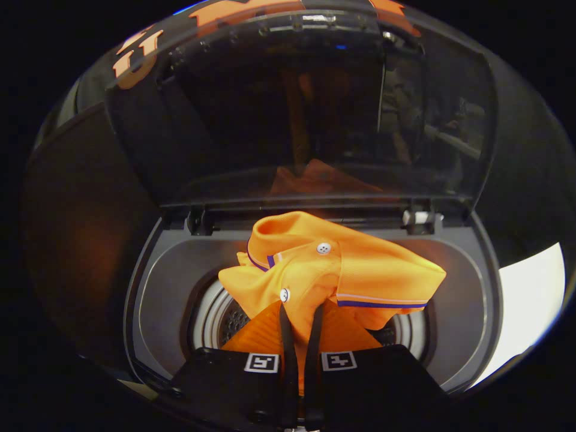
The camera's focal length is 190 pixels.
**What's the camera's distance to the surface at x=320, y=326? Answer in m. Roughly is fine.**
About 0.09 meters from the camera.

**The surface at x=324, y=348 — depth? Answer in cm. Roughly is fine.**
Roughly 7 centimeters.

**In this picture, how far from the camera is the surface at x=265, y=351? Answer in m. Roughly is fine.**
Looks like 0.07 meters.

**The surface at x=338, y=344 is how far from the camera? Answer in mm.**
Its depth is about 74 millimeters.

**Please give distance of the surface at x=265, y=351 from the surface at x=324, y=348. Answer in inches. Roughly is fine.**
Roughly 1 inch.

